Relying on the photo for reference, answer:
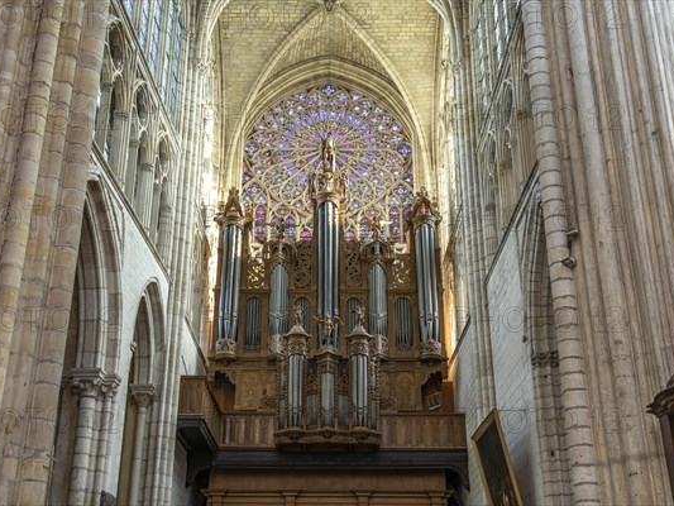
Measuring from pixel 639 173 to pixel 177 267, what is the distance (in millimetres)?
11004

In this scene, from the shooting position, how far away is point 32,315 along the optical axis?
9736 millimetres

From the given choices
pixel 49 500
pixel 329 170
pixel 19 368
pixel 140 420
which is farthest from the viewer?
pixel 329 170

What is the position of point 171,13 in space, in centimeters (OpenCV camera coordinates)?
(-370, -535, 1997)

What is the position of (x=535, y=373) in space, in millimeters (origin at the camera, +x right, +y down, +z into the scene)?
(3088, 1879, 14021)

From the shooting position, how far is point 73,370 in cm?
1394

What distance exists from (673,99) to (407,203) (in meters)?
17.1

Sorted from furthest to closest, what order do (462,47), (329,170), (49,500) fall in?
(329,170)
(462,47)
(49,500)

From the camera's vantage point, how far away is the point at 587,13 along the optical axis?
11891mm

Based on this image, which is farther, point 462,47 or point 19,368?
point 462,47

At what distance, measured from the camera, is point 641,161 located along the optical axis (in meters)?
10.7

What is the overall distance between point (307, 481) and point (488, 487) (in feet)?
22.0

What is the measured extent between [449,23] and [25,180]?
15042 millimetres

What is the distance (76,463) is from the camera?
43.7 feet

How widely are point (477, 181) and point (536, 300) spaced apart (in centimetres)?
598

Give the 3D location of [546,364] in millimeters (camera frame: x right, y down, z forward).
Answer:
(3250, 1733, 13961)

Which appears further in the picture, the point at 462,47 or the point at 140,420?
the point at 462,47

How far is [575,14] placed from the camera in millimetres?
11998

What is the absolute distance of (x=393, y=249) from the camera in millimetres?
25389

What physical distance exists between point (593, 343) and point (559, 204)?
194cm

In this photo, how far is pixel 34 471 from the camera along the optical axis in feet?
31.0

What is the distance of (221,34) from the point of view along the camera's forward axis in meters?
27.4

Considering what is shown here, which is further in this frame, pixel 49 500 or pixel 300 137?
pixel 300 137
